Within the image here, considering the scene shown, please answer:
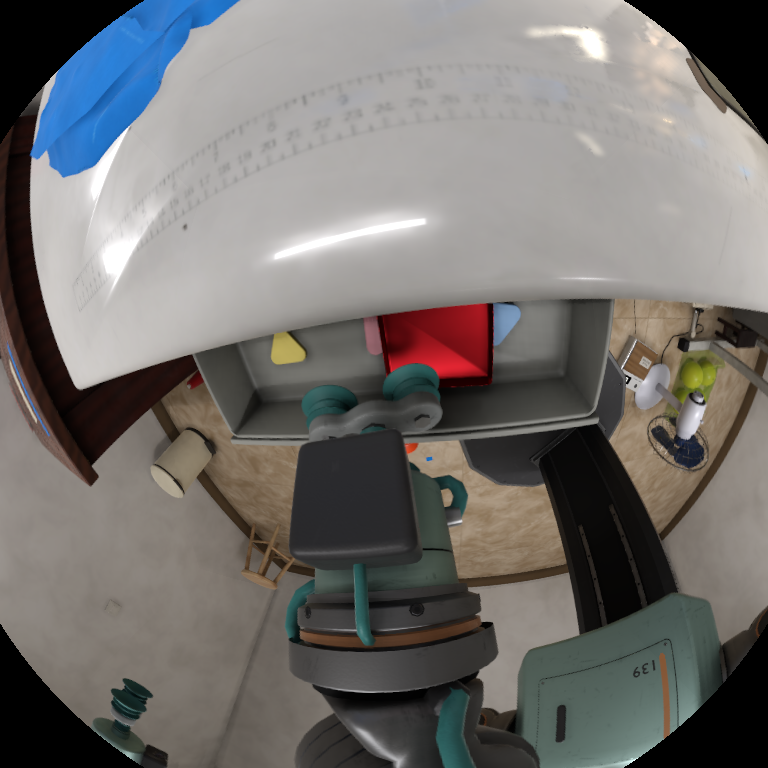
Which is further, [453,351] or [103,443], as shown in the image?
[103,443]

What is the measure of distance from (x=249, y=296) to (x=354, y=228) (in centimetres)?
4.7

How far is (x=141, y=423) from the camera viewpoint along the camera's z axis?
1.134 m

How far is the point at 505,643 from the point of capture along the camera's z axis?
125.5cm

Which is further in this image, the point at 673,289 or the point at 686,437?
the point at 686,437

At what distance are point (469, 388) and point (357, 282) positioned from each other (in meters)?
0.143

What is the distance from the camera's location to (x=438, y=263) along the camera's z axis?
0.077 meters

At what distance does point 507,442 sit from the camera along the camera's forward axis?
735 millimetres

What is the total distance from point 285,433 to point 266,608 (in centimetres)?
279.4

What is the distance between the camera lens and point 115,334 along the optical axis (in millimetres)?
112

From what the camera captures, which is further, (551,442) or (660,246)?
(551,442)

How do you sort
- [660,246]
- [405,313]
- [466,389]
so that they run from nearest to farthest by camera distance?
[660,246] < [405,313] < [466,389]

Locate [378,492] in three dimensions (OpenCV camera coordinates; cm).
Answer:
(-0.1, 2.6, 6.2)

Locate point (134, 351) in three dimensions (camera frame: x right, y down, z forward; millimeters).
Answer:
(-151, -20, 115)

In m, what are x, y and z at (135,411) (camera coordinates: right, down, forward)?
(-0.508, 0.056, 0.392)

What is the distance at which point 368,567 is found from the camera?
0.205ft

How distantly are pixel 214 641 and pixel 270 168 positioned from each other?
100.83 inches

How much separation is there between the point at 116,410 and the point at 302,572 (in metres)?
2.559

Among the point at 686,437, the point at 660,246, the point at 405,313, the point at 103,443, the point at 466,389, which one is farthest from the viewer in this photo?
the point at 686,437

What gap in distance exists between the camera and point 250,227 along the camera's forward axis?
3.02 inches

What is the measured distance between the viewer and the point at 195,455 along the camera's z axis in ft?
4.108

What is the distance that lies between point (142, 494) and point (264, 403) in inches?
64.32

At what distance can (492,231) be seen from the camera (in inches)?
2.70
